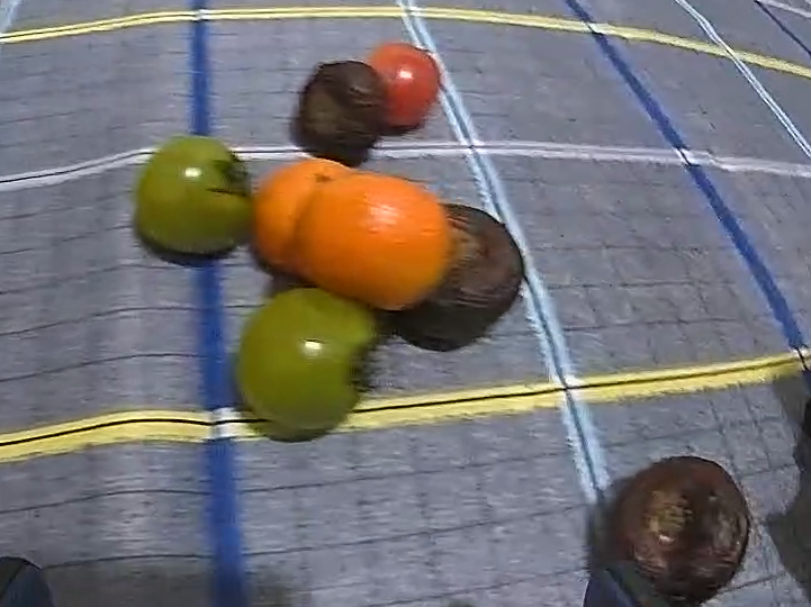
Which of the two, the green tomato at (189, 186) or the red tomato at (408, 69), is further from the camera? the red tomato
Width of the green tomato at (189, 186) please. 1.4 inches
